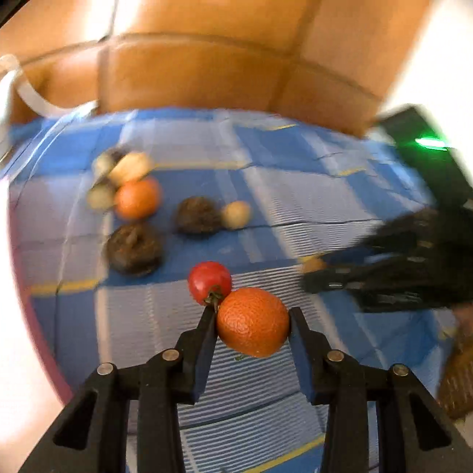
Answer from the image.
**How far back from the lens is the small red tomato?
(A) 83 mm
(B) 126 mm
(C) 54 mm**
B

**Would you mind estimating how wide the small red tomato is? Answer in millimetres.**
26 mm.

